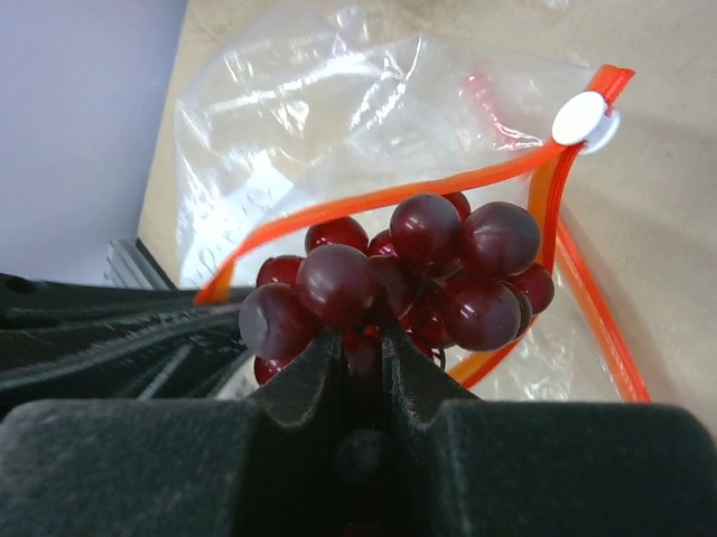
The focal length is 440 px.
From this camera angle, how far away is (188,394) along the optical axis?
0.153 m

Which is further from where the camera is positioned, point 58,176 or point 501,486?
point 58,176

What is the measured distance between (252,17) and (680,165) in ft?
1.208

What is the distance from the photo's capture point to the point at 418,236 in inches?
4.55

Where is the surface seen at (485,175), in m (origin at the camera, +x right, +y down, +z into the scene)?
(0.036, -0.030, 0.133)

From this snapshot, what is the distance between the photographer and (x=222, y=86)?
1.447ft

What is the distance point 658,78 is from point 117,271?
0.665 m

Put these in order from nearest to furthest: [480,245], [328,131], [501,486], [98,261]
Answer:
[501,486]
[480,245]
[328,131]
[98,261]

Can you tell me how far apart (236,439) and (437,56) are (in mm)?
309

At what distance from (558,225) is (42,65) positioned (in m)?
0.518

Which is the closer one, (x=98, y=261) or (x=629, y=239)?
(x=629, y=239)

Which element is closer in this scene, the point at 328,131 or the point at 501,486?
the point at 501,486

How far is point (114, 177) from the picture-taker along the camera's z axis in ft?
1.853

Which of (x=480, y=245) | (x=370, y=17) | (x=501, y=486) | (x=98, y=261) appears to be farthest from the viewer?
(x=98, y=261)

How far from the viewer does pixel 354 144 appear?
343mm

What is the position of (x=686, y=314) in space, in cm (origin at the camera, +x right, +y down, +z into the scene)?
(16.4, 2.1, 22.2)

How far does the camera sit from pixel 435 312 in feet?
0.411

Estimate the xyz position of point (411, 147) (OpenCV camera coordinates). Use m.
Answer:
(0.032, -0.090, 0.312)

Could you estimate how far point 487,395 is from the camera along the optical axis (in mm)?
296

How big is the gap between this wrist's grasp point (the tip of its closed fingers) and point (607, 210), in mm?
169

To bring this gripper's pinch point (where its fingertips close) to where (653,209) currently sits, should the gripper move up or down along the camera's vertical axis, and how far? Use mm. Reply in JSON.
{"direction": "up", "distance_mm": 49}

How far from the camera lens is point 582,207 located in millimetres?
247

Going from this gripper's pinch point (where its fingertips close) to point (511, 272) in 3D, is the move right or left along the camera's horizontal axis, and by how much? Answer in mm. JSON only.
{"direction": "right", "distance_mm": 39}

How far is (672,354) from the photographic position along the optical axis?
228 mm

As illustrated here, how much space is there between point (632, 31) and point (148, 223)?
1.819 feet

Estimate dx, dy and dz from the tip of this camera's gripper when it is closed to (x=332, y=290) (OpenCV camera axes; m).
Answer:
(-0.007, -0.012, -0.046)

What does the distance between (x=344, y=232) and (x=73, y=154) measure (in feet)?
1.742
